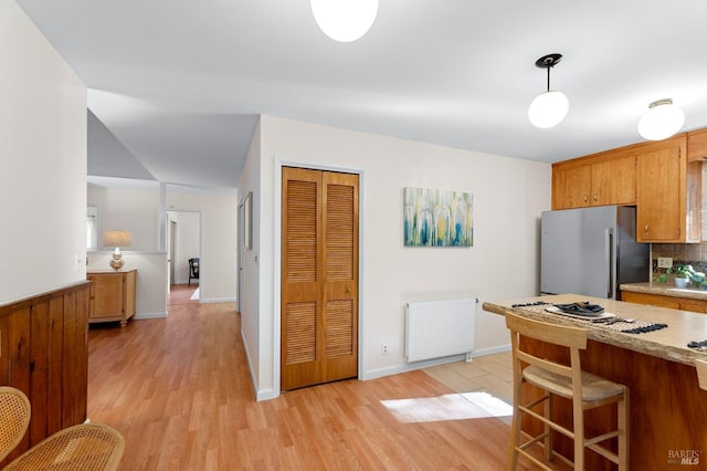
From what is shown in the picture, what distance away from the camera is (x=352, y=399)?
272cm

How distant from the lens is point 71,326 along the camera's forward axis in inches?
78.8

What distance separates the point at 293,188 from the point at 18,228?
174 centimetres

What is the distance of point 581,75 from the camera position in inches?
81.3

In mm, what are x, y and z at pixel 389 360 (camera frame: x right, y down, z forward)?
(361, 1262, 3246)

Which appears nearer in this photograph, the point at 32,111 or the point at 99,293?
the point at 32,111

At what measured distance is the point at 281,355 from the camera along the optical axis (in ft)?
9.16

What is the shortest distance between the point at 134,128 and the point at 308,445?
3.20 meters

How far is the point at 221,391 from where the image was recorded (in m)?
2.81

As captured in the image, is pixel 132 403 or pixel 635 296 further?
pixel 635 296

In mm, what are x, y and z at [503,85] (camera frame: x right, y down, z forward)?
(1021, -1021, 2201)

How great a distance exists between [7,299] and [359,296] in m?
2.34

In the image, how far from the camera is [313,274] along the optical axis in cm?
296

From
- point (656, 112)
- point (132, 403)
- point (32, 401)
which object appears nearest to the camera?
point (32, 401)

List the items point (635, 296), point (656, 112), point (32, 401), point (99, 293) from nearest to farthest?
point (32, 401) < point (656, 112) < point (635, 296) < point (99, 293)

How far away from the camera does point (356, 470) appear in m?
1.88

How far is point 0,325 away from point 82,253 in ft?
3.42

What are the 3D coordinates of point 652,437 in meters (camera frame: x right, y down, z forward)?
(1.41, 0.95, 1.53)

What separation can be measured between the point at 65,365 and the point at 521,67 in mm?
3289

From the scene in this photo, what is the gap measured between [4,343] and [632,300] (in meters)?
4.66

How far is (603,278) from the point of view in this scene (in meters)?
3.36

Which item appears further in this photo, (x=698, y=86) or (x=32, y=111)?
(x=698, y=86)

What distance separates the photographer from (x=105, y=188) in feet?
20.3
